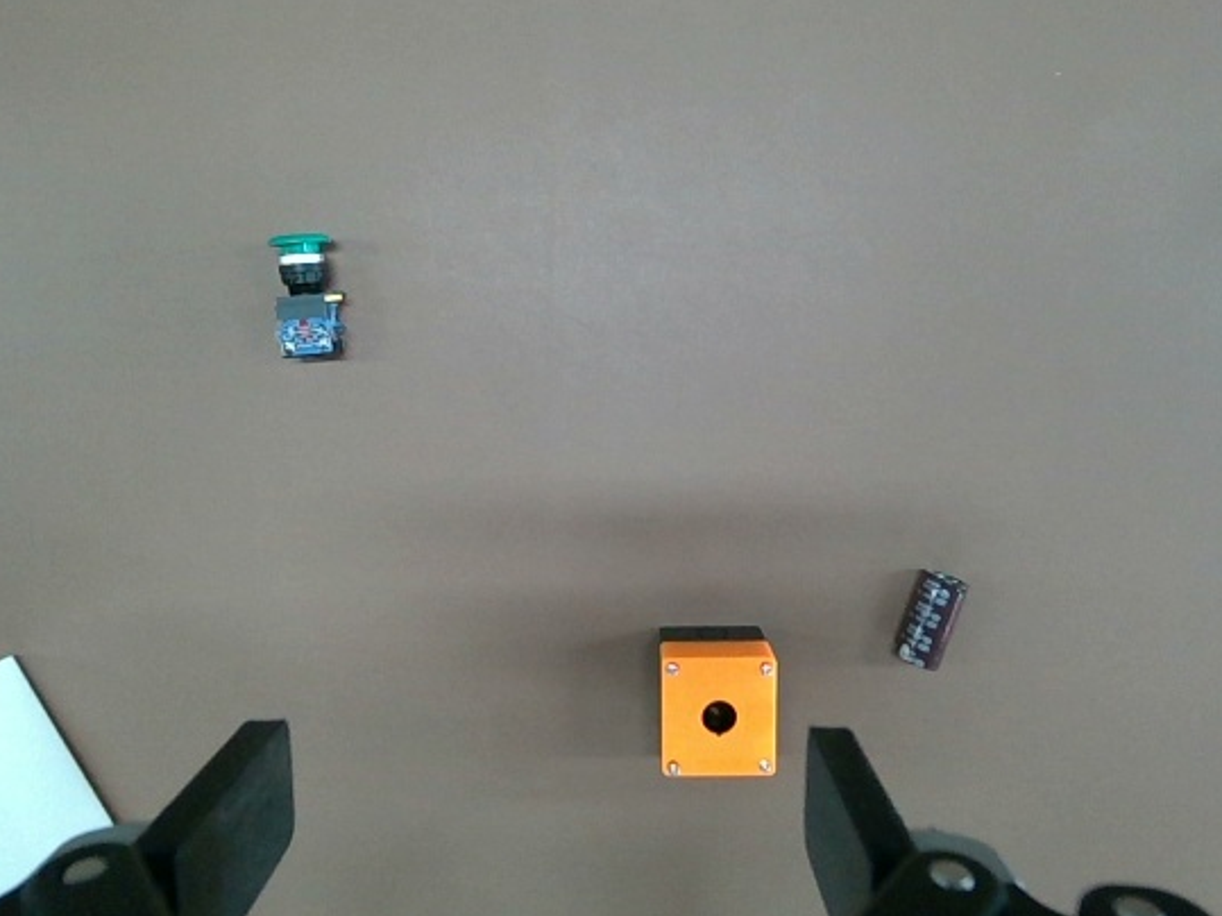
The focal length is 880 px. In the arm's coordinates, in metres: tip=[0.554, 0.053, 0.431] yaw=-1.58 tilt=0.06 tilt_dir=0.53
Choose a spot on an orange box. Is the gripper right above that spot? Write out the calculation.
Orange box: at (717, 706)
Where the gripper would land: (613, 473)
Gap right in the picture ≈ 0.066 m
Gap up in the picture ≈ -0.147 m
Picture right, in the arm's axes = (cos(yaw), sin(yaw)) = (cos(-1.58), sin(-1.58)) = (-0.009, -1.000)
Picture up, in the arm's axes = (-sin(yaw), cos(yaw)) = (1.000, -0.009)
Move = gap right · picture right + gap up · picture up = 0.066 · (-0.009, -1.000) + (-0.147) · (1.000, -0.009) = (-0.148, -0.065) m
Target = tip + move = (0.554, 0.053) + (-0.148, -0.065) = (0.406, -0.012) m
Length of the move = √((-0.148)² + (-0.065)²) = 0.162 m
Lined up (within 0.02 m)? 0.162 ≥ 0.02, so no
